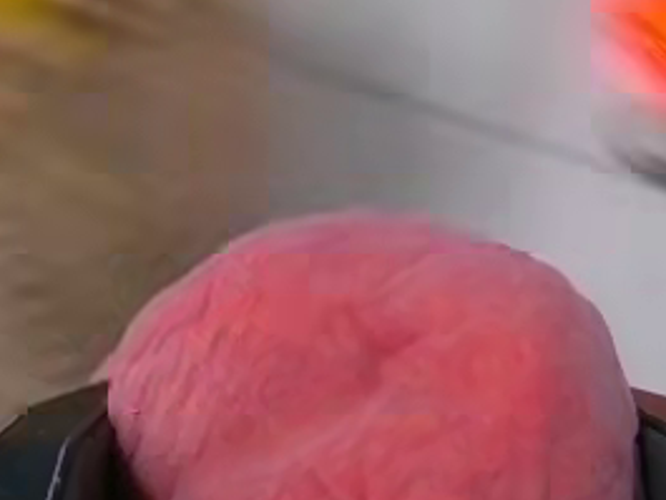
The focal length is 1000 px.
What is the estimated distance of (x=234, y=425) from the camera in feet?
0.26

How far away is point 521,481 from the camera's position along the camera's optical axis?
0.07 m

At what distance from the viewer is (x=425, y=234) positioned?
0.09m

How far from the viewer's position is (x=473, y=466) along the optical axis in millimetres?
73

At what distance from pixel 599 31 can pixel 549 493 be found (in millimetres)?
311

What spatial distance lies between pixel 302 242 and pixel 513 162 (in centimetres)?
22.9

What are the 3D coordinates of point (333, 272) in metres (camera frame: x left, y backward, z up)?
(0.000, -0.088, -0.002)

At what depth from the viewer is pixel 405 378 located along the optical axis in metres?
0.08

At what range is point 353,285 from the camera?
0.09 m

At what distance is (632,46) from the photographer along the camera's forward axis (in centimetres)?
35.4

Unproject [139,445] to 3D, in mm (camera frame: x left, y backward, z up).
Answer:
(16, -81, -16)

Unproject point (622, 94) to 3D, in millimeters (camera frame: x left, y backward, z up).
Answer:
(-93, -336, 49)

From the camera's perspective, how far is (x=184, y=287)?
0.09 meters

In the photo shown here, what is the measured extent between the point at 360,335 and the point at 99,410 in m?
0.02

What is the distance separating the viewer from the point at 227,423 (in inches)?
3.12

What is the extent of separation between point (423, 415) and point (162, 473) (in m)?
0.02

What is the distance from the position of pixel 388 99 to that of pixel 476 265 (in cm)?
24.9
